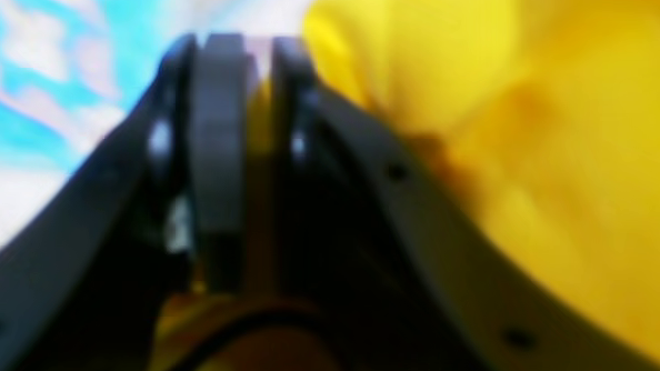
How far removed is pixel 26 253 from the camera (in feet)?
0.215

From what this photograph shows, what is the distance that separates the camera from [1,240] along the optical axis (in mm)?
124

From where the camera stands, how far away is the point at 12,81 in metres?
0.121

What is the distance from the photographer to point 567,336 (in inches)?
2.47

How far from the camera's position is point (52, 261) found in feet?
0.213

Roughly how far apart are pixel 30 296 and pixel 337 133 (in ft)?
0.152

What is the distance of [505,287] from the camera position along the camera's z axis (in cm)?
6.8

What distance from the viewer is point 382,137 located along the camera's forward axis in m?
0.089

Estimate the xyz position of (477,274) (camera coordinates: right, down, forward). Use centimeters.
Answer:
(1.5, 0.9, 6.9)

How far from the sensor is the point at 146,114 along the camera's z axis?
8.8 centimetres

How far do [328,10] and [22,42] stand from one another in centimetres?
6.5

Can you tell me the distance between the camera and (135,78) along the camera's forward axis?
0.120 metres

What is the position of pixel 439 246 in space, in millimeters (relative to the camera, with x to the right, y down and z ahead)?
(12, 6, 72)

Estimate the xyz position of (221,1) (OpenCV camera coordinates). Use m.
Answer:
(-0.022, -0.037, 0.118)
